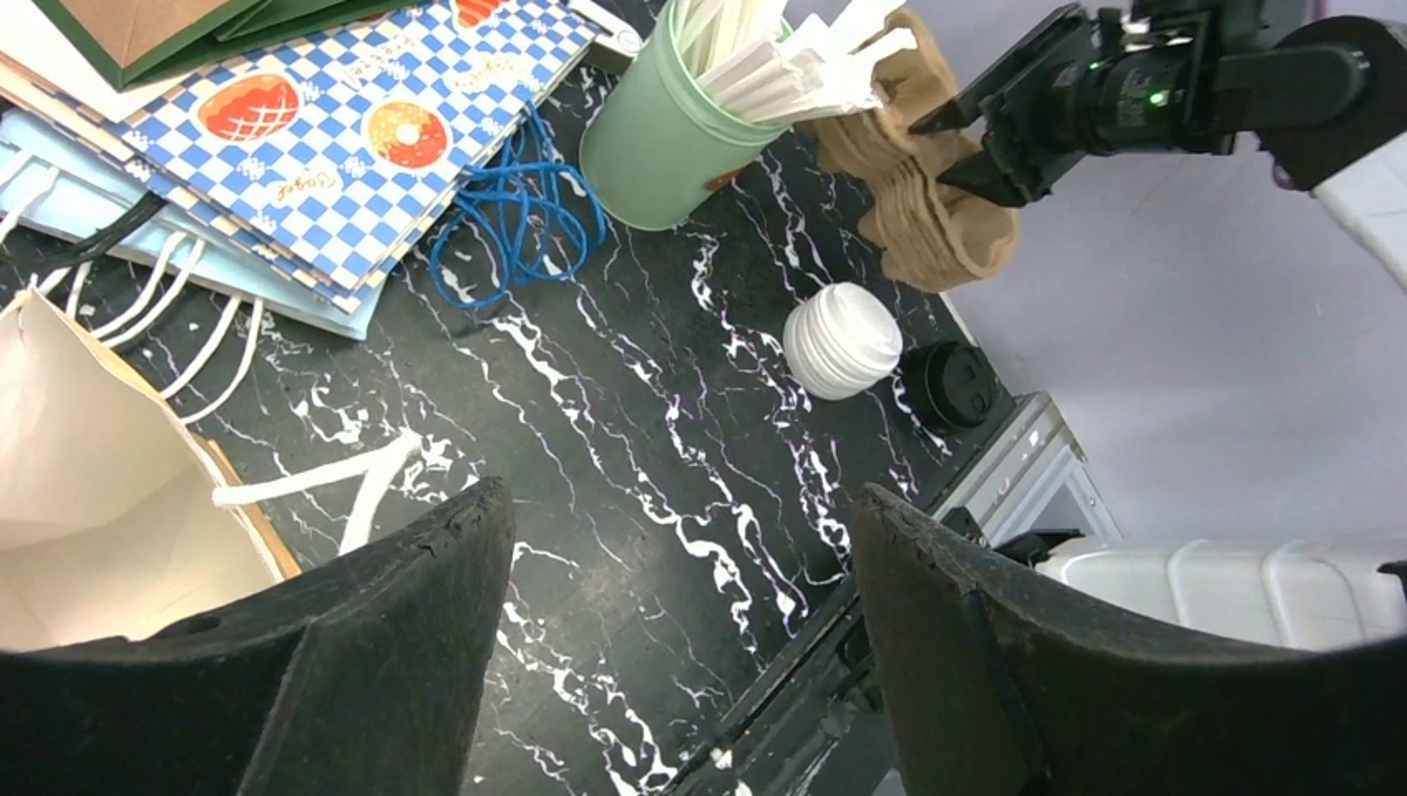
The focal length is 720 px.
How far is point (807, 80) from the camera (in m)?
0.392
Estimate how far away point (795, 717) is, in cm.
55.0
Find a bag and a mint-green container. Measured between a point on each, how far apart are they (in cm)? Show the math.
Bag: pixel (138, 546), depth ~ 36.1 cm
Mint-green container: pixel (666, 145), depth ~ 47.6 cm
Difference across the image ~ 36.1 cm
Depth difference = 47.6 - 36.1 = 11.5 cm
Total distance = sqrt(difference across the image**2 + depth difference**2) = sqrt(36.1**2 + 11.5**2) = 37.9 cm
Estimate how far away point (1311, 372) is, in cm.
58.4
